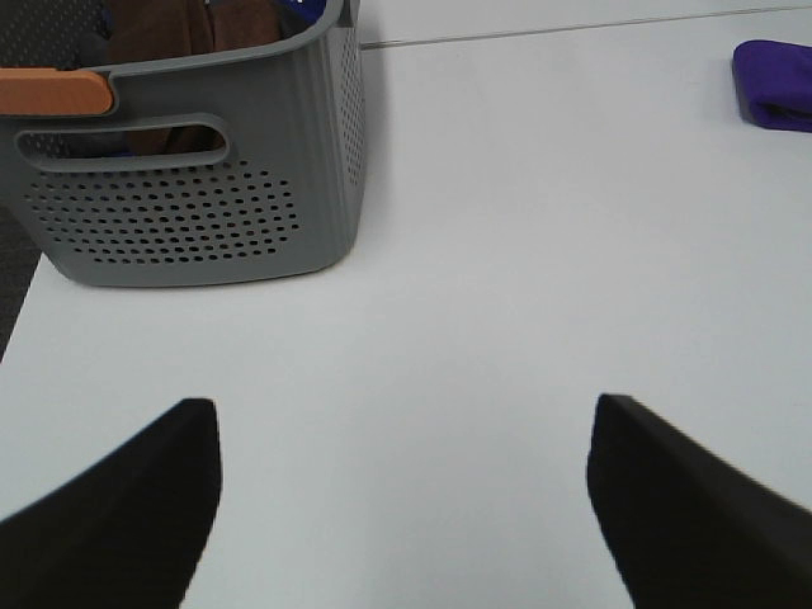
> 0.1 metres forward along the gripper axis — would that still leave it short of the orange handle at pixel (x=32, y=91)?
Yep.
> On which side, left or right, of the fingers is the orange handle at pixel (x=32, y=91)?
Left.
